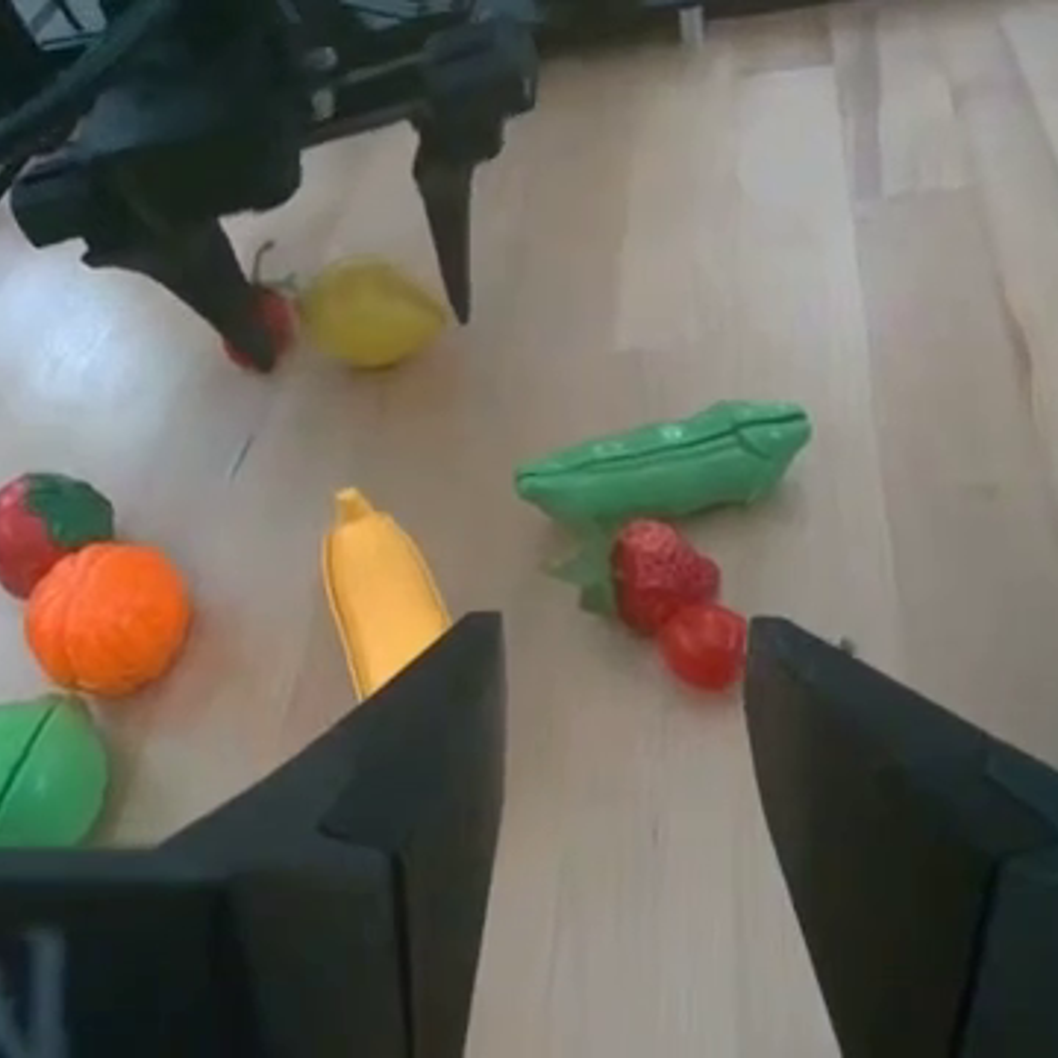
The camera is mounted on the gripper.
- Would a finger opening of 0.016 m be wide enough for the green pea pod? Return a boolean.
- False
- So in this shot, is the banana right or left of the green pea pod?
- Left.
